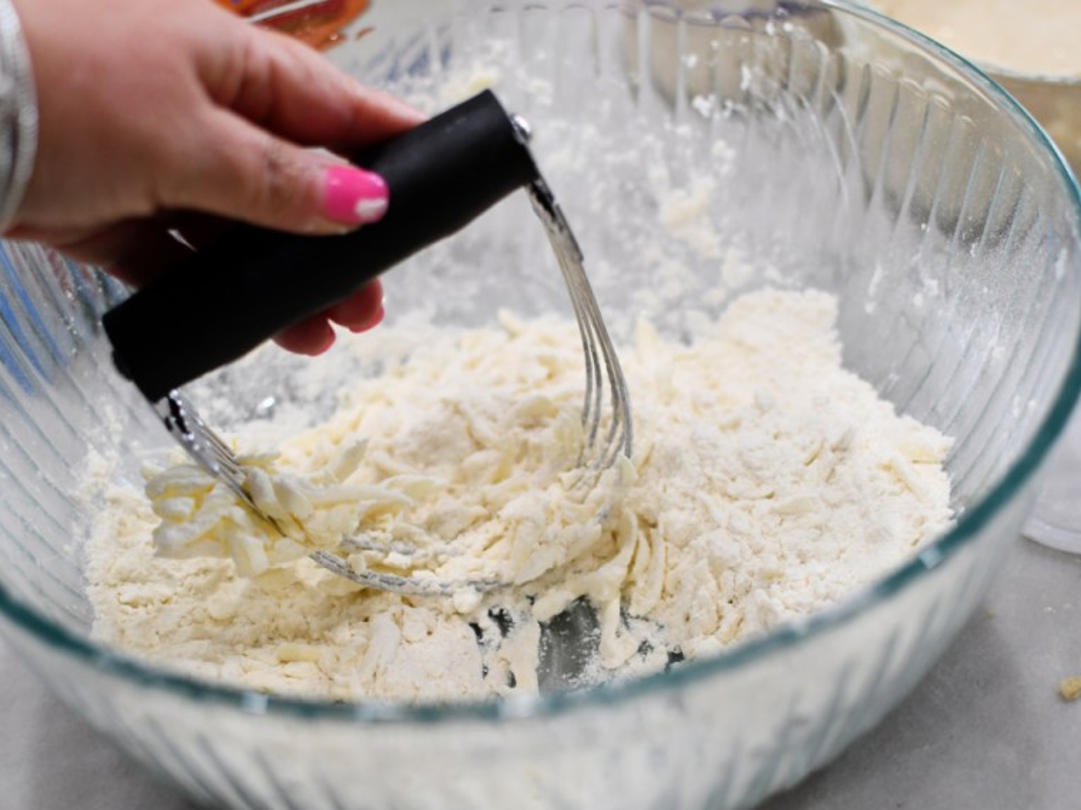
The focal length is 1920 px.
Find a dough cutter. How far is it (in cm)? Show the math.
Pixel: (333, 269)
Opposite edges: (120, 372), (568, 227)
Size in the image = sqrt((568 - 120)^2 + (372 - 227)^2) = 471 px
Actual size: about 10.5 cm
Depth = focal length * actual size / size in the image = 1920 * 10.5 / 471 = 42.8 cm
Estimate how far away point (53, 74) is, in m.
0.374
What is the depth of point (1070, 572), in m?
0.484
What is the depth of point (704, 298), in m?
0.560
